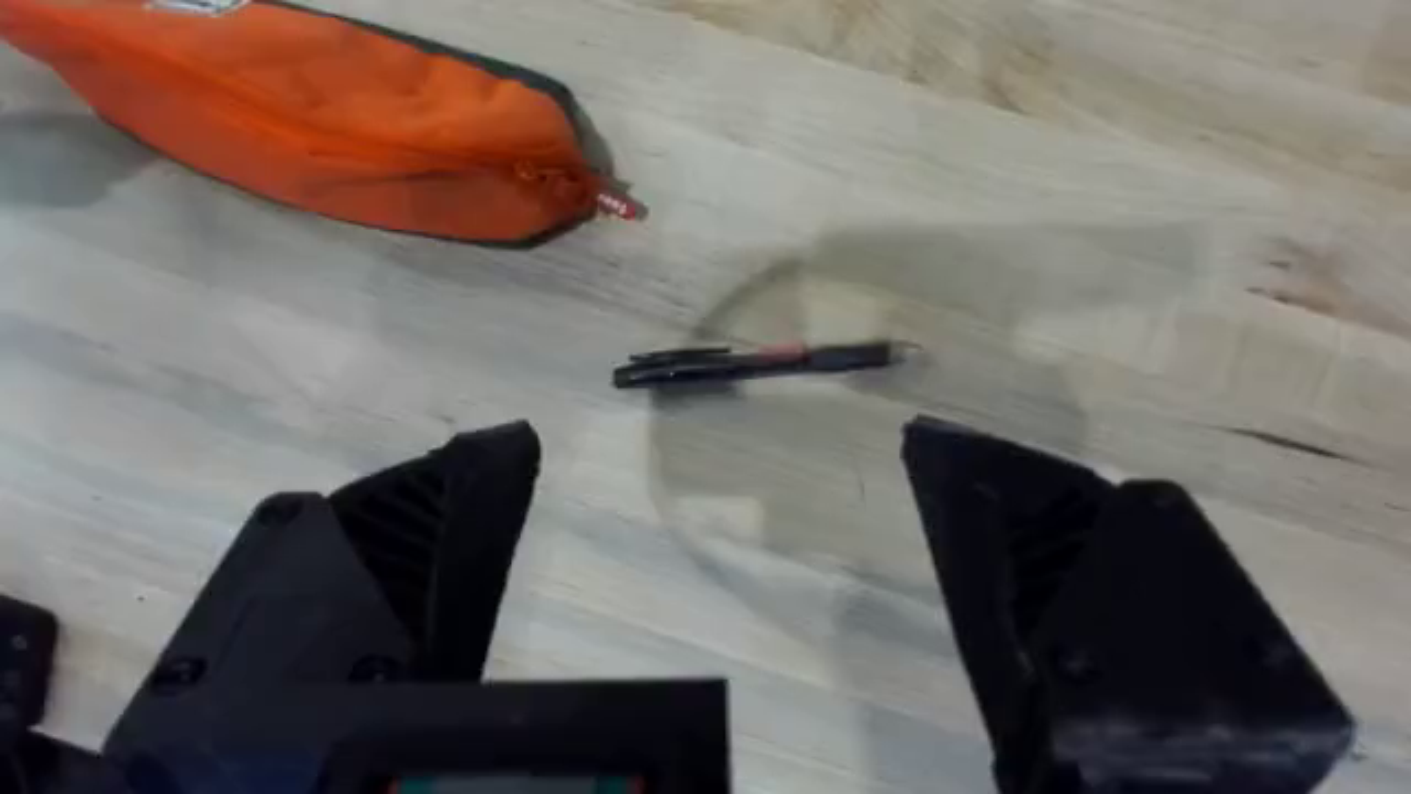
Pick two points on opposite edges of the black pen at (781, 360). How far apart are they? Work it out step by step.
True size ≈ 13.5 cm
Edge pixels: (615, 372), (908, 351)
Size in the image = sqrt((908 - 615)^2 + (372 - 351)^2) = 294 px
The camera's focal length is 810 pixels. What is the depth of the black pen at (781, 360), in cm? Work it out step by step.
Distance = focal length * true size / size in the image = 810 * 13.5 / 294 = 37.2 cm
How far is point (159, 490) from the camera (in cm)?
41.5
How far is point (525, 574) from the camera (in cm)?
40.1
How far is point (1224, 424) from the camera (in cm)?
35.9
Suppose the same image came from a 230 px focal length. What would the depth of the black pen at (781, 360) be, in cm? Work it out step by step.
Distance = focal length * true size / size in the image = 230 * 13.5 / 294 = 10.6 cm
